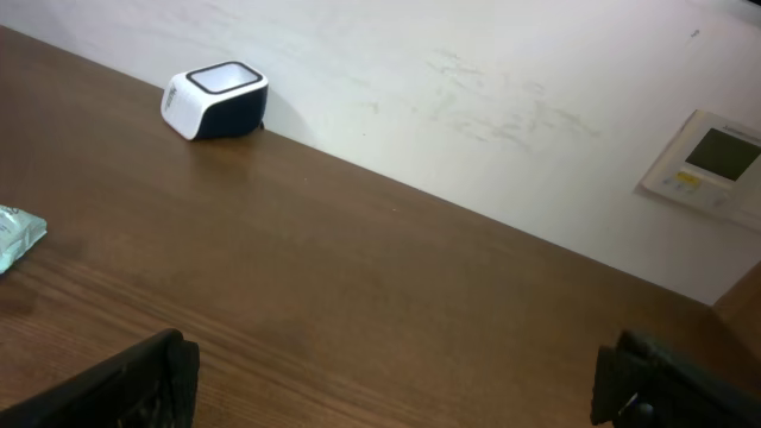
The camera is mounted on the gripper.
What lateral offset separates the green packet from the gripper's fingertips? (in m) Format: JSON Use signs: + is left.
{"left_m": 0.249}
What's the along-axis gap between the gripper tips and the green packet? (in m) Format: JSON
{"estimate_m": 0.165}
